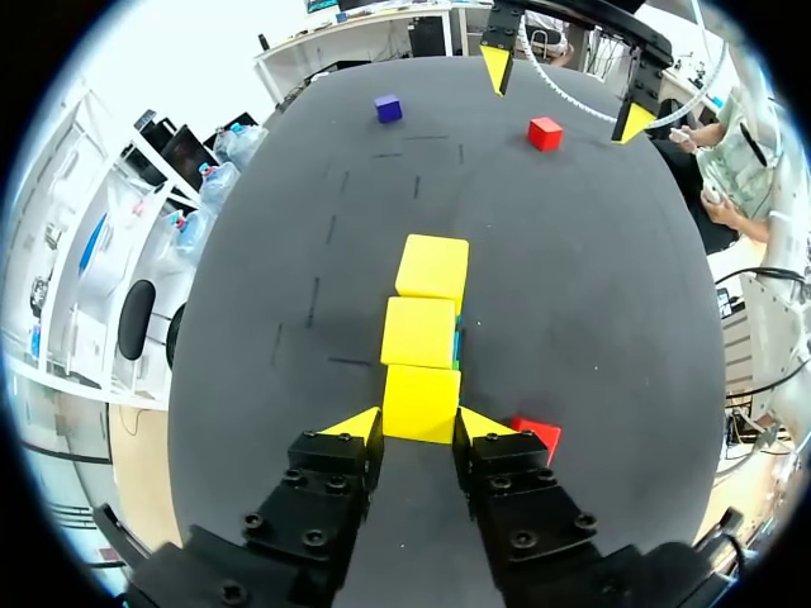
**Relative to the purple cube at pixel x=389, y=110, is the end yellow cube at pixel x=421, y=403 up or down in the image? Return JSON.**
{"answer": "down"}

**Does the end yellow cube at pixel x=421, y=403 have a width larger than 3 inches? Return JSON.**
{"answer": false}

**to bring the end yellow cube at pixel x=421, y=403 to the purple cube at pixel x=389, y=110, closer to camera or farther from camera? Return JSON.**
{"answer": "farther"}

